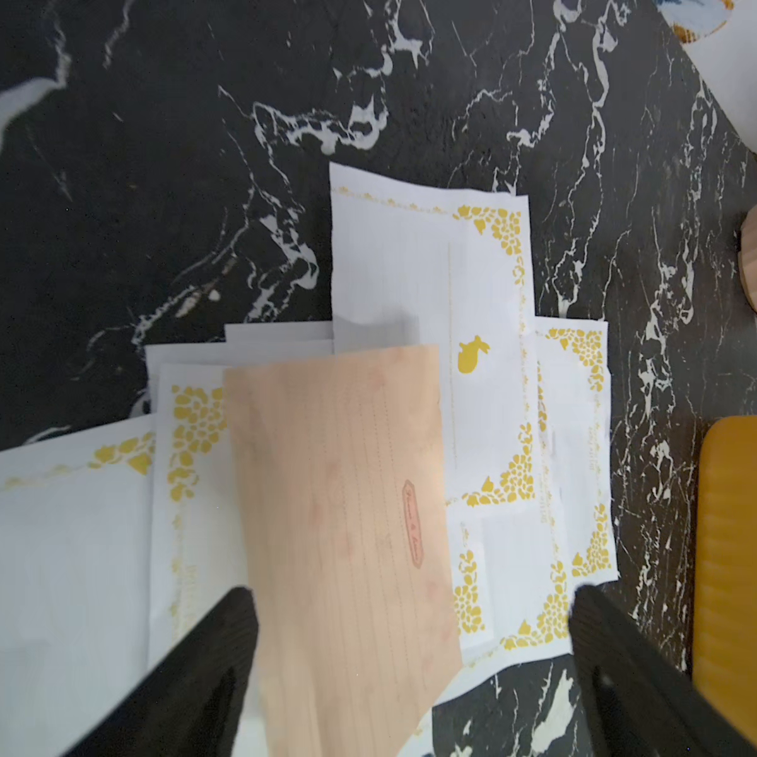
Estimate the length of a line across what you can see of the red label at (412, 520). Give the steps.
Physical span ≈ 3.5 cm
Edge pixels: (406, 480), (419, 567)
Span in the image = √((419 − 406)² + (567 − 480)²) = 88 px
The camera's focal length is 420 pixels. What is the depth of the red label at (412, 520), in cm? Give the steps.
Depth = focal length × physical span / span in the image = 420 × 3.5 / 88 = 16.7 cm
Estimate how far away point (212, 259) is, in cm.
15.6
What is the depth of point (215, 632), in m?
0.08
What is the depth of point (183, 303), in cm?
15.0
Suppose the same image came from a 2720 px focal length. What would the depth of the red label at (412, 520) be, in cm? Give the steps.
Depth = focal length × physical span / span in the image = 2720 × 3.5 / 88 = 108.2 cm
